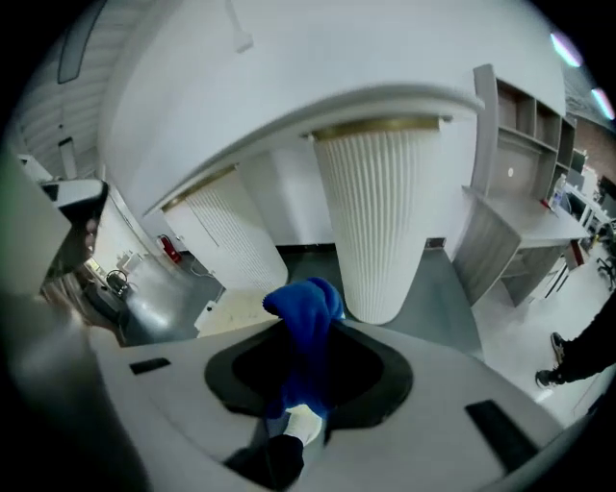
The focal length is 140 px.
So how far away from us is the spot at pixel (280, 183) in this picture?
approximately 79cm

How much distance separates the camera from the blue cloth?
approximately 9cm

